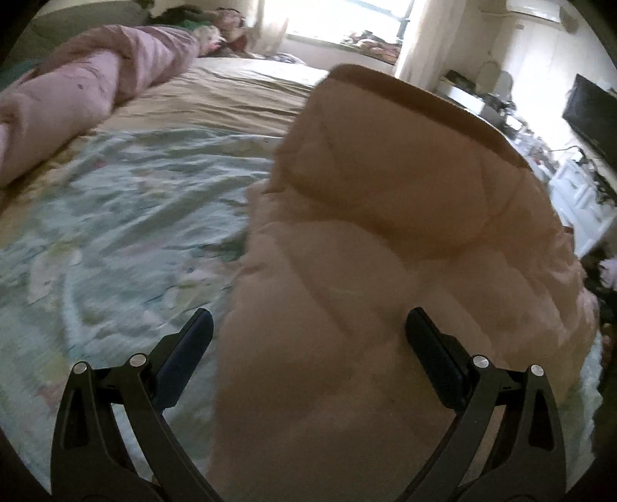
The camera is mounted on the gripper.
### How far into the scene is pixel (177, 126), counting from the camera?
37.4 cm

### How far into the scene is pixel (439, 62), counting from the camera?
172.6 cm

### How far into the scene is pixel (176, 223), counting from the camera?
23.4 cm

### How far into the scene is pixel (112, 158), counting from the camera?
28.6 cm

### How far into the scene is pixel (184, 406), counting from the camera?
12.1 cm

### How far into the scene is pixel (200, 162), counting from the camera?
30.5 cm

